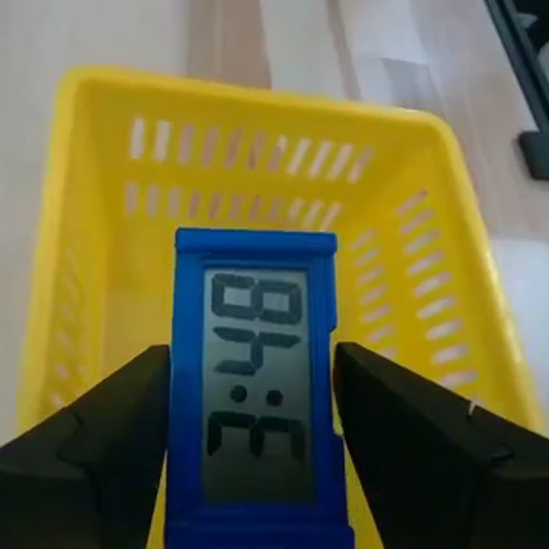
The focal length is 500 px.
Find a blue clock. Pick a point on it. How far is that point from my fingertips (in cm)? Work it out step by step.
Where the fingertips would meet: at (259, 365), depth ≈ 11.0 cm
Blue clock: at (256, 382), depth ≈ 9.6 cm
Ahead = object depth - fingertip depth = 9.6 - 11.0 = -1.4 cm
Right of the fingertips ≈ -0.2 cm
Down from the fingertips ≈ 0.1 cm
Distance = √(ahead² + right² + down²) = √((-1.4)² + (-0.2)² + 0.1²) = 1.4 cm
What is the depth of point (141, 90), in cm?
13.0
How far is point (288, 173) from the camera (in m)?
0.154
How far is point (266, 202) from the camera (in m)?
0.164
